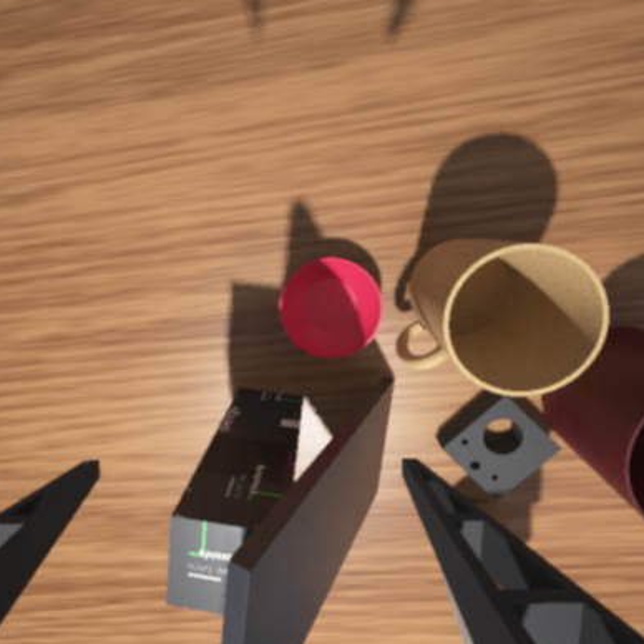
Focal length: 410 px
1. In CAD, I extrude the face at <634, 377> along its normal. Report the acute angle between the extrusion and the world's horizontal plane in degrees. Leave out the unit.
1
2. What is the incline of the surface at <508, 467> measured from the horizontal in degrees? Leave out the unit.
0
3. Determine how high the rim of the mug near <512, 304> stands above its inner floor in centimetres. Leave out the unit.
12
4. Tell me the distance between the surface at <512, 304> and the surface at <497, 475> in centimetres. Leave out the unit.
16
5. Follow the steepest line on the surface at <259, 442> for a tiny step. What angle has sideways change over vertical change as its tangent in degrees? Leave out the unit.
0
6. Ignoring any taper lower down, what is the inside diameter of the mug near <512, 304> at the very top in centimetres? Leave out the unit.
9
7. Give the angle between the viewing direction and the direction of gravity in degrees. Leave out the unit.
14
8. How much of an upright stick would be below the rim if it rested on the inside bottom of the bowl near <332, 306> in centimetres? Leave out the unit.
2
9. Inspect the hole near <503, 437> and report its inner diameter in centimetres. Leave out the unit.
4
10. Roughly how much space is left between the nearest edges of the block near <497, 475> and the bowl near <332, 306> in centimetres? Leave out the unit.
12
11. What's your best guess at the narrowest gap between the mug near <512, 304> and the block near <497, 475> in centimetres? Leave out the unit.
5
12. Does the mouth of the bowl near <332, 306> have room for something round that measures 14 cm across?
No.
